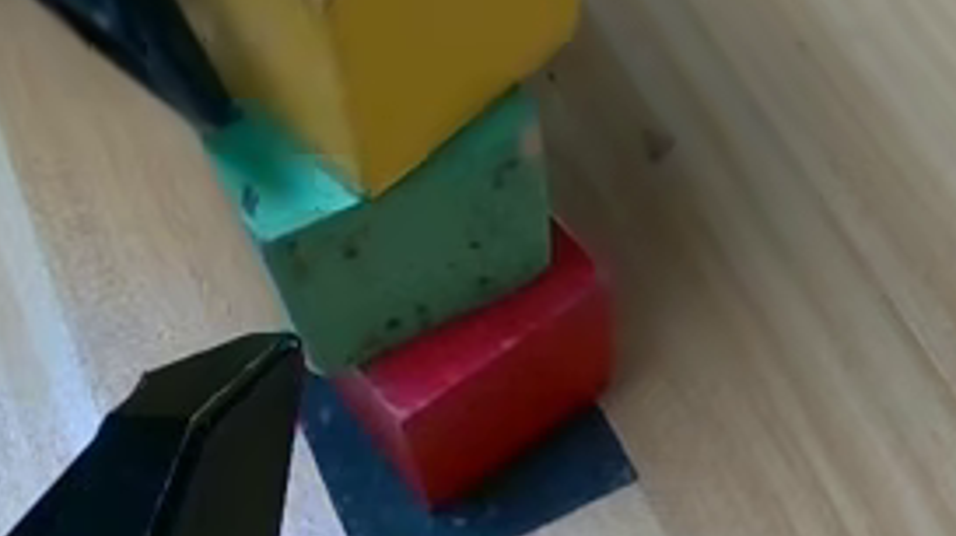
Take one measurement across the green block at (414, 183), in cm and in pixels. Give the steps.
True size ≈ 4.0 cm
Edges: (265, 255), (537, 126)
Size in pixels = √((537 - 265)² + (255 - 126)²) = 301 px
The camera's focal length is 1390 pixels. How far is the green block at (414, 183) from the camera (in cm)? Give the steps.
Depth = focal length × true size / size in pixels = 1390 × 4.0 / 301 = 18.5 cm
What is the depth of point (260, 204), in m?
0.174
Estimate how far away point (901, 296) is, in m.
0.258
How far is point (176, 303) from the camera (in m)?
0.262
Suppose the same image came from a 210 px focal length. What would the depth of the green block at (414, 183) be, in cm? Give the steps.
Depth = focal length × true size / size in pixels = 210 × 4.0 / 301 = 2.8 cm
